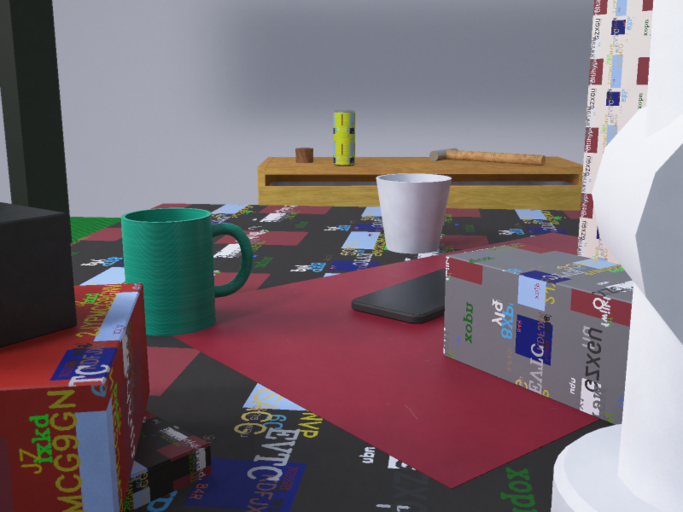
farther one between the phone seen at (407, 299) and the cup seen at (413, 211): The cup
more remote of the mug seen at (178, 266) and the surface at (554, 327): The mug seen at (178, 266)
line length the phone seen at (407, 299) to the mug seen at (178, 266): 0.202 meters
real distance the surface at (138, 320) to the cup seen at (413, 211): 0.513 meters
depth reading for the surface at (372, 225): 1.070 meters
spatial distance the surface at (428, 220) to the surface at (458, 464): 0.508 meters
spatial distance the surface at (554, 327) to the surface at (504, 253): 0.091 meters
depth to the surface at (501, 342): 0.504 meters
